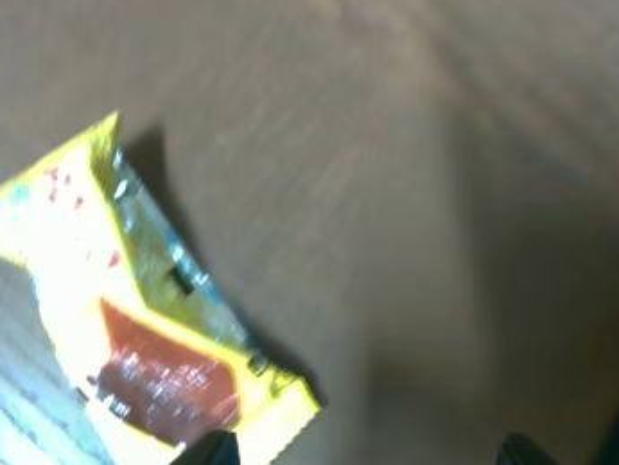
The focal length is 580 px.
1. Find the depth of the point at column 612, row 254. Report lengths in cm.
20
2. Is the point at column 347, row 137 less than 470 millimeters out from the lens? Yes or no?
yes
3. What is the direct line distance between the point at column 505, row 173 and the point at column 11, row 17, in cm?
17
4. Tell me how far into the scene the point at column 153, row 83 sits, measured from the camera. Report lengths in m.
0.20
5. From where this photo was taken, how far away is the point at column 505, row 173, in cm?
20
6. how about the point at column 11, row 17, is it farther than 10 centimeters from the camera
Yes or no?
yes
